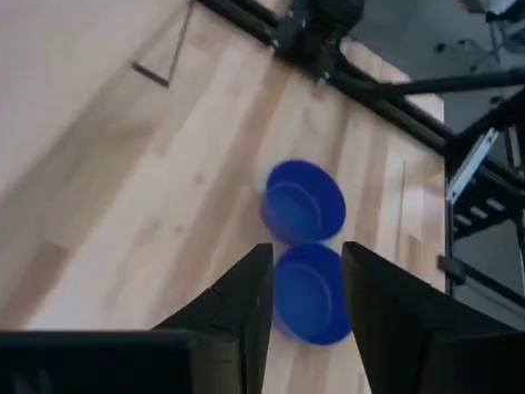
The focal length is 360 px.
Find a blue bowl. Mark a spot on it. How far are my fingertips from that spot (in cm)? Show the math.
Where the fingertips would meet: at (311, 260), depth ≈ 11.0 cm
Blue bowl: at (309, 289), depth ≈ 46.6 cm
Ahead = object depth − fingertip depth = 46.6 − 11.0 = 35.6 cm
Right of the fingertips ≈ 3.1 cm
Down from the fingertips ≈ 10.0 cm
Total distance = √(ahead² + right² + down²) = √(35.6² + 3.1² + 10.0²) = 37.1 cm
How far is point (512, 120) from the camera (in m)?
0.645
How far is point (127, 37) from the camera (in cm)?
33.0
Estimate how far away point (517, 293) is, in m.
2.137
